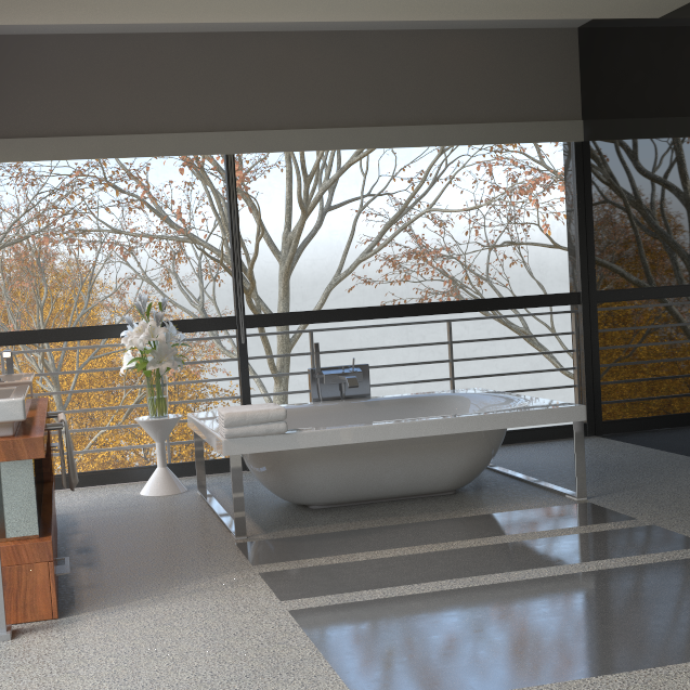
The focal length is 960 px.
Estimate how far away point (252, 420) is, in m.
4.787
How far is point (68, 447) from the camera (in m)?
4.606
